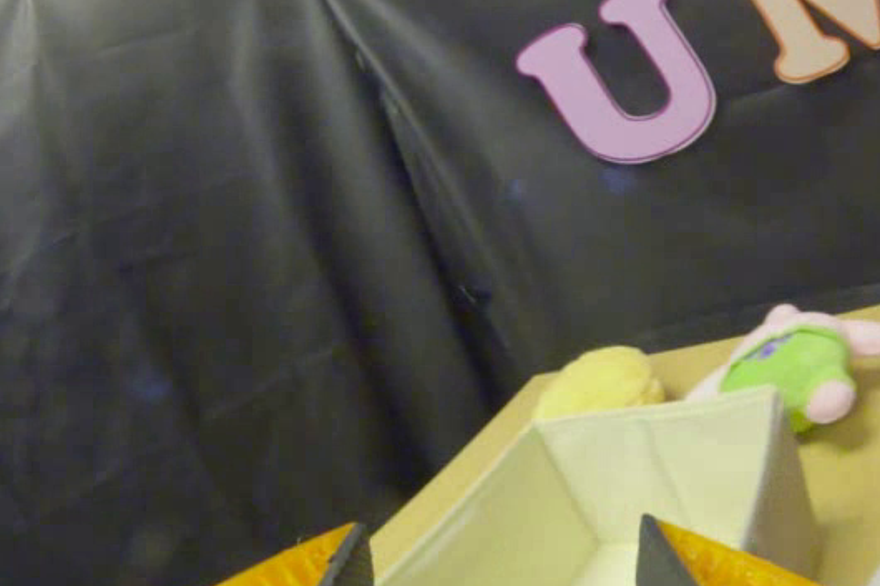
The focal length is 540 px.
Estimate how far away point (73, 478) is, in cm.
56.2
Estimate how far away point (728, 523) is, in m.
0.339
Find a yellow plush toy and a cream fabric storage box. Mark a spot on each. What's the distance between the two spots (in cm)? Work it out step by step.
Yellow plush toy: pixel (598, 379), depth ≈ 62.0 cm
Cream fabric storage box: pixel (708, 457), depth ≈ 32.4 cm
Gap across the image ≈ 3.2 cm
Depth gap = 62.0 - 32.4 = 29.6 cm
Total distance = sqrt(gap across the image^2 + depth gap^2) = sqrt(3.2^2 + 29.6^2) = 29.8 cm
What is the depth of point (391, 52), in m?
1.006
